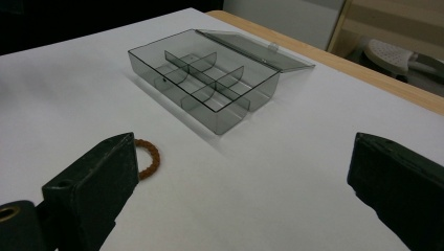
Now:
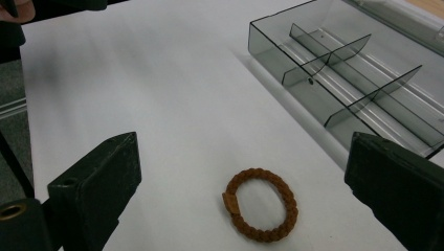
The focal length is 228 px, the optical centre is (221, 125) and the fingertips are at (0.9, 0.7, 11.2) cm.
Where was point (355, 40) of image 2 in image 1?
[205, 56]
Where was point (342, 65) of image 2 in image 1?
[199, 73]
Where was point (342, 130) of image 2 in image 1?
[197, 111]
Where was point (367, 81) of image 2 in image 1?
[209, 78]
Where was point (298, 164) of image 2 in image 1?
[165, 134]
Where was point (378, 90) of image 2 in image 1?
[215, 82]
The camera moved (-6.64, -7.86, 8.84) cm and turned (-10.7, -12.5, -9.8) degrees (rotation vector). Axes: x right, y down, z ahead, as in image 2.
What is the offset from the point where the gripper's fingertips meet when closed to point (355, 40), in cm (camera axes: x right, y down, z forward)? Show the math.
Match in image 1: (205, 56)
Lens distortion: small
With the camera's turn undone = (205, 56) rotated by (10.7, 12.5, 9.8) degrees = (273, 7)
Parallax in x = 273 - 355 = -82 px
Pixels from centre = 273 - 221 = 52 px
Depth = (focal length · move right - pixels from centre · move ahead) / parallax = (228 · (-6.64) - 52 · 8.84) / (-82) = (-1513.92 - 459.68) / (-82) = -1973.6 / (-82) = 24.1 cm
Right of the camera = (x - centre x) · depth / focal length = (355 - 221) · 24.1 / 228 = 14.2 cm
Down from the camera = (y - centre y) · depth / focal length = (40 - 125) · 24.1 / 228 = -9.0 cm
From the fingertips = (right, down, depth) - fingertips = (14.2, -9.0, 24.1) - (0.9, 0.7, 11.2) = (13.3, -9.7, 12.9) cm
Between the fingers? no
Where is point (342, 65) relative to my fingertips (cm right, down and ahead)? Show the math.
Match in image 1: (199, 73)
Lens distortion: small
With the camera's turn undone = (199, 73) rotated by (10.7, 12.5, 9.8) degrees = (263, 26)
Parallax in x = 263 - 342 = -79 px
Pixels from centre = 263 - 221 = 42 px
Depth = (focal length · move right - pixels from centre · move ahead) / parallax = (228 · (-6.64) - 42 · 8.84) / (-79) = (-1513.92 - 371.28) / (-79) = -1885.2 / (-79) = 23.9 cm
Right of the camera ≈ 12.9 cm
Down from the camera ≈ -6.3 cm
From the fingertips = (right, down, depth) - fingertips = (12.9, -6.3, 23.9) - (0.9, 0.7, 11.2) = (12.0, -7.0, 12.7) cm
Between the fingers? no
